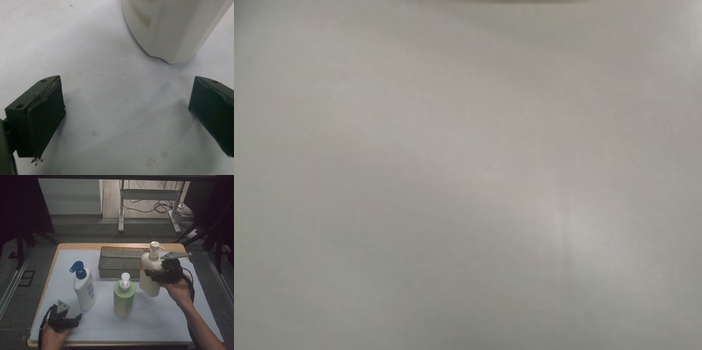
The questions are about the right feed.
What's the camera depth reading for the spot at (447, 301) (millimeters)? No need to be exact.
58

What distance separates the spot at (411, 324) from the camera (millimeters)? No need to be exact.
58

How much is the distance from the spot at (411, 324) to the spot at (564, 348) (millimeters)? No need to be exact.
14

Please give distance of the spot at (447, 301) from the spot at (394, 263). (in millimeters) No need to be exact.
6

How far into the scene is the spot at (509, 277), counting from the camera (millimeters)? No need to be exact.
58

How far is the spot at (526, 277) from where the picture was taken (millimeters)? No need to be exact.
58

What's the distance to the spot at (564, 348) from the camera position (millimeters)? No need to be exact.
58

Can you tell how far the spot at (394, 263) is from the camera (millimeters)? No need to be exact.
59

